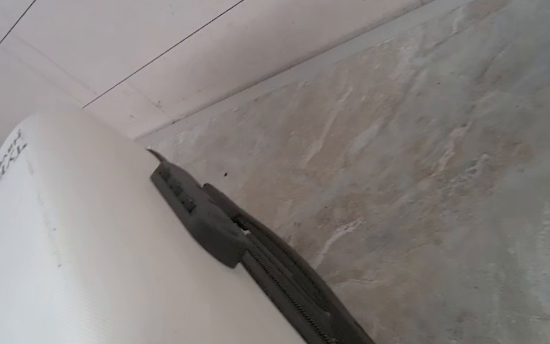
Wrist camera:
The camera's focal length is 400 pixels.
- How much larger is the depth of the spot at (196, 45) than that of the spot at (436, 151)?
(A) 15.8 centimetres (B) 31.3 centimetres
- A
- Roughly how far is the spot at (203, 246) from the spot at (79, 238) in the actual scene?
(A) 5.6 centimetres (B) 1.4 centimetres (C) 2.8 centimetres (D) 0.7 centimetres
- A
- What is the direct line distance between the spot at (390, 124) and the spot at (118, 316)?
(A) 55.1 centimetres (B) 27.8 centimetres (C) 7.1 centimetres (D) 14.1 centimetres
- B
